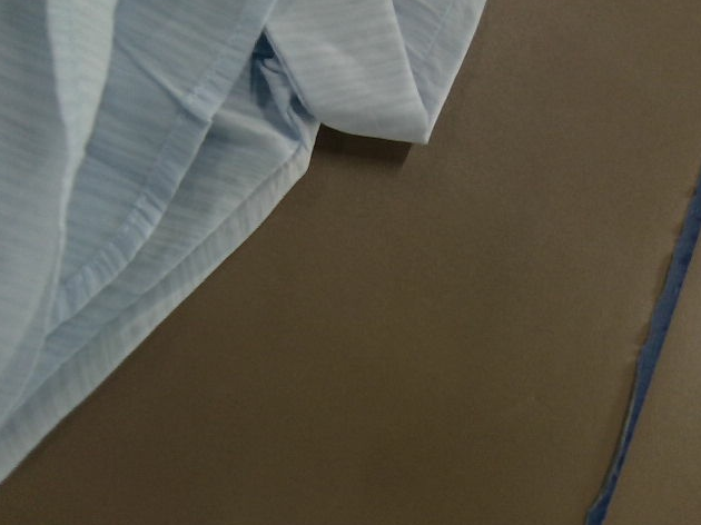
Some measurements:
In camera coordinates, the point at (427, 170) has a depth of 19.6 centimeters.
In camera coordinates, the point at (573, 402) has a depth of 20.8 centimeters.
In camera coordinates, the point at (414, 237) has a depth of 19.4 centimeters.
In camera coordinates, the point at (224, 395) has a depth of 17.4 centimeters.
